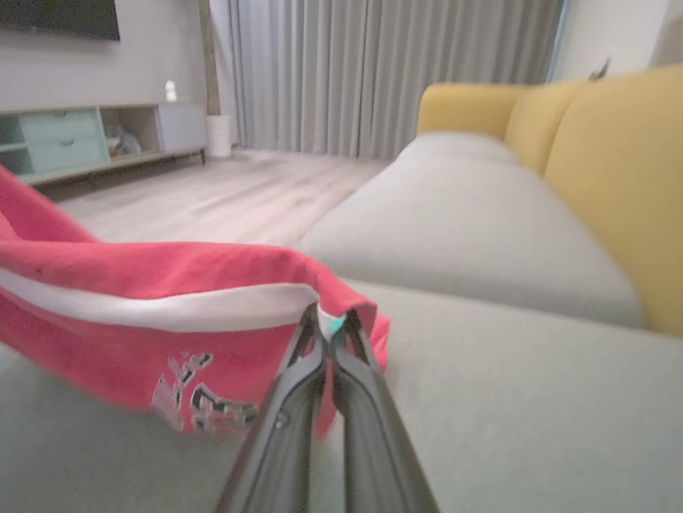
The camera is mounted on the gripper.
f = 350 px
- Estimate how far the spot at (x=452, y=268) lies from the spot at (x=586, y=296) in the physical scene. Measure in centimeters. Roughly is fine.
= 18
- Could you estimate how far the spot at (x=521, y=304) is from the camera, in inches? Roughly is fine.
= 20
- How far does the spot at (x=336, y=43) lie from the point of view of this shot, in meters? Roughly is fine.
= 3.44
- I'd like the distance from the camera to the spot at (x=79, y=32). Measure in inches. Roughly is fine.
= 83
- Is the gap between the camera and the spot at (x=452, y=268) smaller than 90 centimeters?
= Yep.
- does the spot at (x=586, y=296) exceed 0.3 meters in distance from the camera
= Yep.
